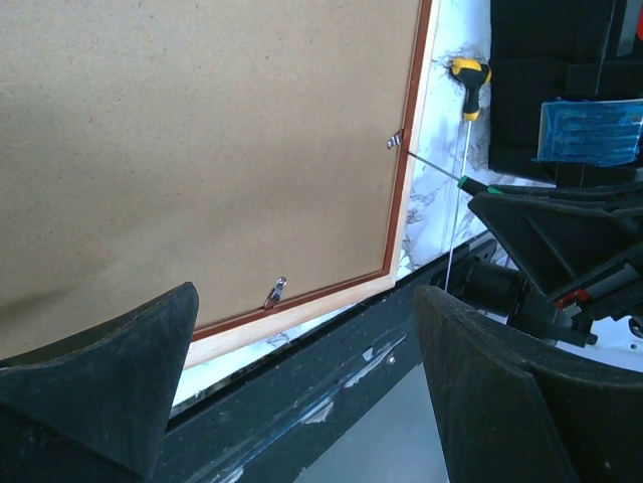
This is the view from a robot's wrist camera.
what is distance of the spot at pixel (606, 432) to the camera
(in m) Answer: around 0.055 meters
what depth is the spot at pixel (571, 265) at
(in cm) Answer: around 24.0 centimeters
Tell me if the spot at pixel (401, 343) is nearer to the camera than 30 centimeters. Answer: no
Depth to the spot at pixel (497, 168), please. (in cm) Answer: around 49.1 centimeters
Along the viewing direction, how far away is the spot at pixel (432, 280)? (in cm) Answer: around 45.1 centimeters
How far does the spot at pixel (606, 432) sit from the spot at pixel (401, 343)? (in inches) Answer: around 15.1 inches
